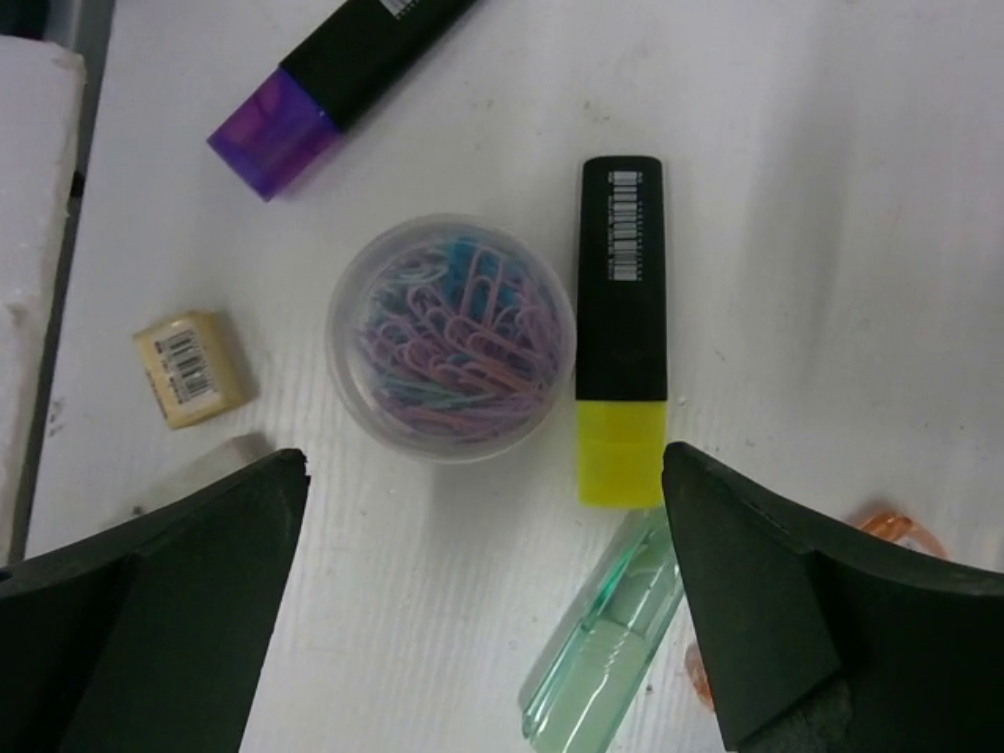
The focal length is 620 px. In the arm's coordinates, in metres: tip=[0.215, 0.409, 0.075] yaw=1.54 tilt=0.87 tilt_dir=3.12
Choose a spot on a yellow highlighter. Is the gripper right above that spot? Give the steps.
Yellow highlighter: pixel (622, 360)
Spot straight below the gripper: (484, 458)
Offset right in the picture ≈ 0.038 m
Offset up in the picture ≈ 0.024 m
Picture right, in the arm's axes = (cos(yaw), sin(yaw)) = (cos(1.54), sin(1.54)) = (0.031, 1.000)
Picture up, in the arm's axes = (-sin(yaw), cos(yaw)) = (-1.000, 0.031)
Move = offset right * picture right + offset up * picture up = 0.038 * (0.031, 1.000) + 0.024 * (-1.000, 0.031) = (-0.023, 0.039) m
Target = tip + move = (0.215, 0.409) + (-0.023, 0.039) = (0.192, 0.448) m
Distance to move = sqrt((-0.023)^2 + 0.039^2) = 0.045 m
Lined up (within 0.02 m)? 0.045 >= 0.02, so no
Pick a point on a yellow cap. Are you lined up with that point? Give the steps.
Yellow cap: pixel (622, 435)
Spot straight below the gripper: (484, 458)
Offset right in the picture ≈ 0.038 m
Offset up in the picture ≈ 0.002 m
Picture right, in the arm's axes = (cos(yaw), sin(yaw)) = (cos(1.54), sin(1.54)) = (0.031, 1.000)
Picture up, in the arm's axes = (-sin(yaw), cos(yaw)) = (-1.000, 0.031)
Move = offset right * picture right + offset up * picture up = 0.038 * (0.031, 1.000) + 0.002 * (-1.000, 0.031) = (-0.001, 0.038) m
Target = tip + move = (0.215, 0.409) + (-0.001, 0.038) = (0.214, 0.447) m
Distance to move = sqrt((-0.001)^2 + 0.038^2) = 0.038 m
Lined up (within 0.02 m)? 0.038 >= 0.02, so no
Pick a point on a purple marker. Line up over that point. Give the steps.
Purple marker: pixel (319, 93)
Spot straight below the gripper: (484, 458)
Offset right in the picture ≈ -0.049 m
Offset up in the picture ≈ 0.104 m
Picture right, in the arm's axes = (cos(yaw), sin(yaw)) = (cos(1.54), sin(1.54)) = (0.031, 1.000)
Picture up, in the arm's axes = (-sin(yaw), cos(yaw)) = (-1.000, 0.031)
Move = offset right * picture right + offset up * picture up = -0.049 * (0.031, 1.000) + 0.104 * (-1.000, 0.031) = (-0.106, -0.046) m
Target = tip + move = (0.215, 0.409) + (-0.106, -0.046) = (0.109, 0.363) m
Distance to move = sqrt((-0.106)^2 + (-0.046)^2) = 0.116 m
Lined up already (within 0.02 m)? 0.116 >= 0.02, so no
